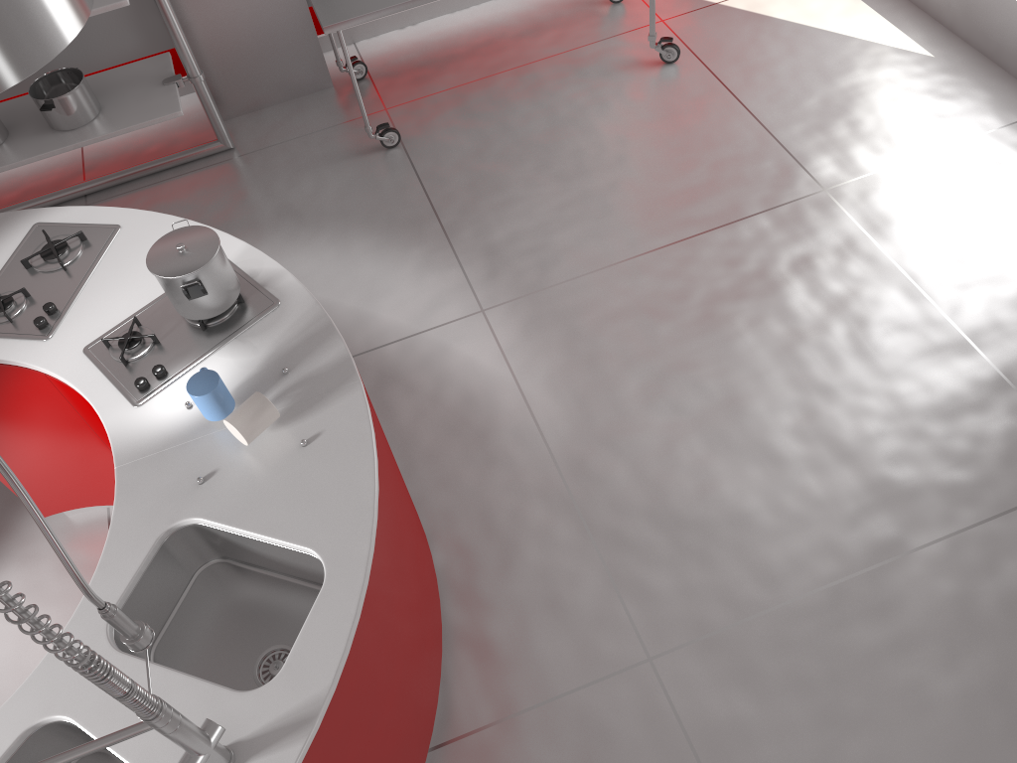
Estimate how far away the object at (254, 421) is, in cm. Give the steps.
Edges: (232, 434), (270, 400)
Physical size ≈ 11.6 cm
Size in the image = √((270 - 232)² + (434 - 400)²) = 51 px
Focal length ≈ 880 px
Depth = focal length · physical size / size in the image = 880 · 11.6 / 51 = 200.2 cm
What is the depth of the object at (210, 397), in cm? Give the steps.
Edges: (196, 372), (224, 418)
Physical size ≈ 12.8 cm
Size in the image = √((224 - 196)² + (418 - 372)²) = 54 px
Depth = focal length · physical size / size in the image = 880 · 12.8 / 54 = 208.6 cm
